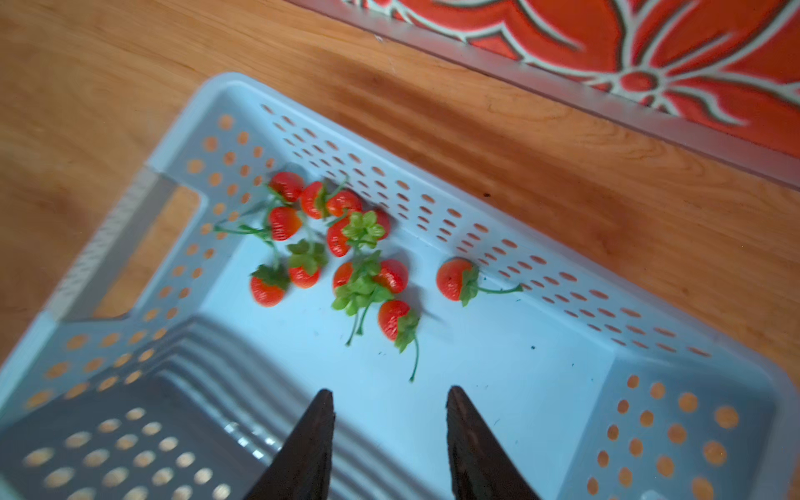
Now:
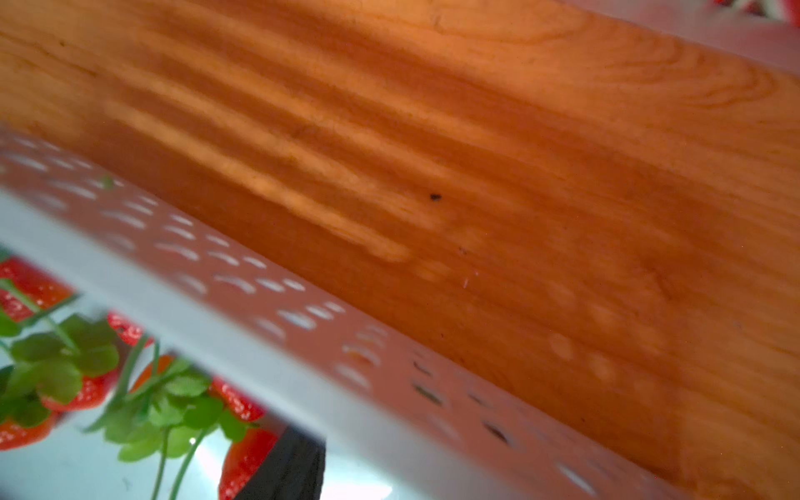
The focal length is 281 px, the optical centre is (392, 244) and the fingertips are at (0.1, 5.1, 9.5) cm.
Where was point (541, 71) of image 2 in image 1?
[544, 135]
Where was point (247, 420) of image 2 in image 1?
[398, 294]
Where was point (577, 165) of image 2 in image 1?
[562, 184]
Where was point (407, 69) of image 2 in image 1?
[472, 129]
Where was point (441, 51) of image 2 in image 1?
[491, 122]
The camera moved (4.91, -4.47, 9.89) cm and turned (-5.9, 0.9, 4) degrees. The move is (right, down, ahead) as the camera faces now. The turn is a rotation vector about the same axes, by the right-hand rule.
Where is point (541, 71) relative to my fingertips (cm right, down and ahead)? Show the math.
Match in image 1: (544, 135)
Lens distortion: small, but non-square pixels can throw off triangulation
Depth by eye ≈ 11.8 cm
Right of the camera ≈ 6.3 cm
Down from the camera ≈ -6.8 cm
Offset = (right, down, depth) − fingertips = (6.3, -6.8, 11.8) − (0.1, 5.1, 9.5) = (6.2, -11.9, 2.3) cm
Would the fingertips close on that exact spot? no
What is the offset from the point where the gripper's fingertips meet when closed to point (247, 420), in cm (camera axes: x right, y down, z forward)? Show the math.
Match in image 1: (398, 294)
Lens distortion: small
Without the rotation = (398, 294) rotated by (5.9, -0.9, -4) degrees = (396, 264)
Disparity in y = 264 − 420 = -156 px
Pixels from centre = 264 − 244 = 20 px
Depth = (focal length × move down − pixels from centre × move ahead) / disparity = (281 × (-4.47) − 20 × 9.89) / (-156) = (-1256.07 − 197.8) / (-156) = -1453.87 / (-156) = 9.3 cm
Right of the camera ≈ -4.8 cm
Down from the camera ≈ 5.5 cm
Offset = (right, down, depth) − fingertips = (-4.8, 5.5, 9.3) − (0.1, 5.1, 9.5) = (-4.9, 0.4, -0.2) cm
Would the fingertips close on that exact spot? maybe
